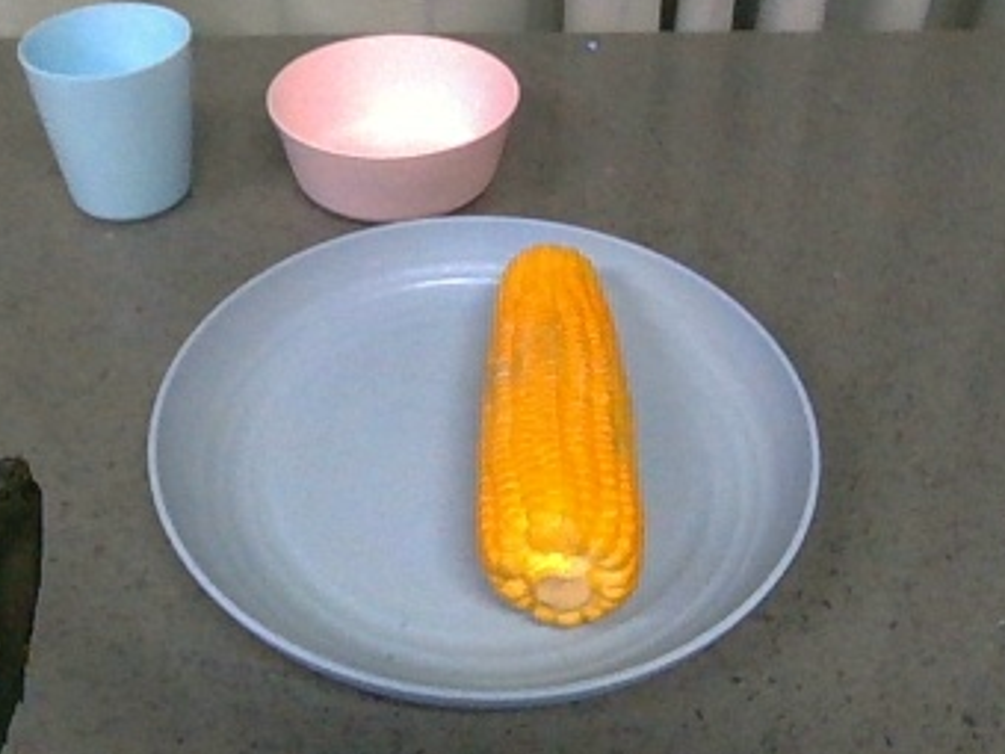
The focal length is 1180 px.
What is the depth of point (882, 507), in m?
0.399
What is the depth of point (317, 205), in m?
0.558
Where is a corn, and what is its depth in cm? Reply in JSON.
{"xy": [560, 501], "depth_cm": 34.0}
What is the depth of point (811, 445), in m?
0.382
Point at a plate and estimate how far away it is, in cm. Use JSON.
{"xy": [317, 406], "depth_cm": 43.4}
